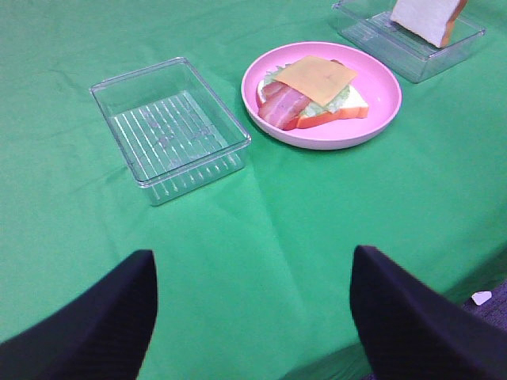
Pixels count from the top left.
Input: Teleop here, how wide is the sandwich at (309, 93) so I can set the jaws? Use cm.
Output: around 12.8 centimeters
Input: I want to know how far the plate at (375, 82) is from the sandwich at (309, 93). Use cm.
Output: around 11.1 centimeters
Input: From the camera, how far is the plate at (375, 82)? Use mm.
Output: around 552 millimeters
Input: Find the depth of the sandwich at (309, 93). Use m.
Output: around 0.508 meters
